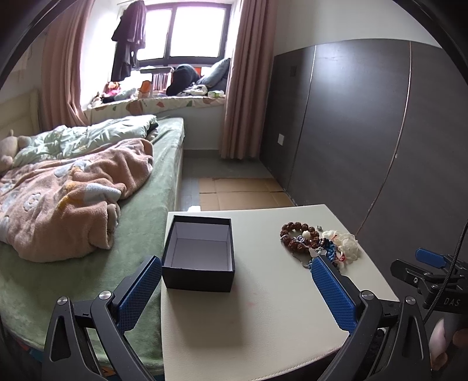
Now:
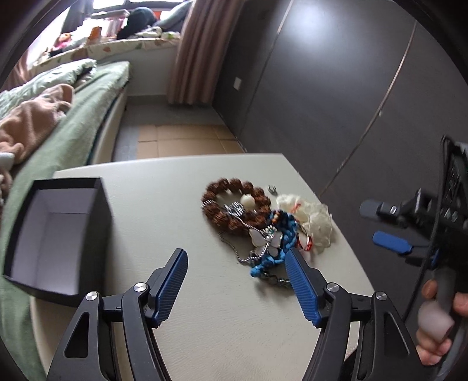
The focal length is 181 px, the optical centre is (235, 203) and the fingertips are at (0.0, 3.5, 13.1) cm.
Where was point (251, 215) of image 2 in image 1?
[308, 242]
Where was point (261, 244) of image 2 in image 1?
[315, 256]
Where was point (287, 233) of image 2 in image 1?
[329, 250]
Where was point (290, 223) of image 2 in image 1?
[330, 245]
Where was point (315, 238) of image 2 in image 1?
[346, 254]
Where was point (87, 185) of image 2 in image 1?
[222, 223]
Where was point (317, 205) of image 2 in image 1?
[346, 235]
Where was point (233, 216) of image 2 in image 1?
[299, 242]
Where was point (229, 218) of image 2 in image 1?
[297, 243]
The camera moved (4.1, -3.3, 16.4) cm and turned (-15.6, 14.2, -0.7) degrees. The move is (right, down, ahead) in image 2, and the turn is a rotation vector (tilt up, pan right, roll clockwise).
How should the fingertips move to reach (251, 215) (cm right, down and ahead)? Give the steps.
Same point in image 1: (308, 242)
Lens distortion: too large to triangulate
Depth ≈ 21.3 cm
Right of the camera = (x - centre x) * depth / focal length = (251 - 235) * 21.3 / 181 = 1.9 cm
Down from the camera = (y - centre y) * depth / focal length = (215 - 203) * 21.3 / 181 = 1.4 cm
Offset = (right, down, depth) - fingertips = (1.9, 1.4, 21.3) - (0.0, 3.5, 13.1) = (1.9, -2.1, 8.2) cm
If I closed now, would that point be between the fingertips? no
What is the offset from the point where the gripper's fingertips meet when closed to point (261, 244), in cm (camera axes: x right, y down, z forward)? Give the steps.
Same point in image 1: (315, 256)
Lens distortion: too large to triangulate
Depth ≈ 18.8 cm
Right of the camera ≈ 2.8 cm
Down from the camera ≈ 4.4 cm
Offset = (right, down, depth) - fingertips = (2.8, 4.4, 18.8) - (0.0, 3.5, 13.1) = (2.8, 0.9, 5.7) cm
If I closed now, would that point be between the fingertips? no
